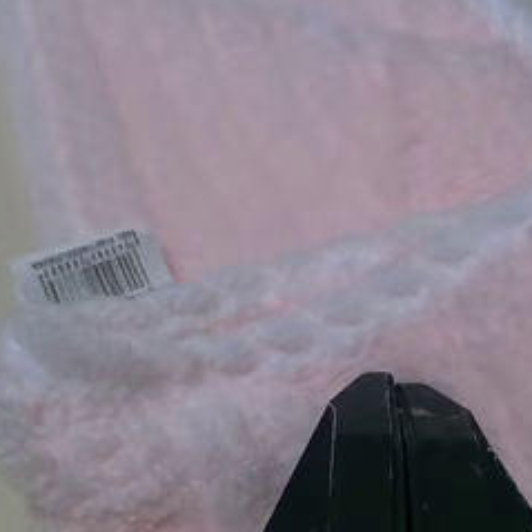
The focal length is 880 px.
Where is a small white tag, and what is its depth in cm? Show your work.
Pixel: (90, 272)
Endpoints: (84, 239), (96, 296)
Span in pixels = sqrt((96 - 84)^2 + (296 - 239)^2) = 58 px
Physical span ≈ 1.2 cm
Distance from the camera = focal length * physical span / span in pixels = 880 * 1.2 / 58 = 18.2 cm
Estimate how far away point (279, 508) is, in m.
0.124
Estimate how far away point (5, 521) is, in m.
0.133
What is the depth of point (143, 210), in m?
0.192
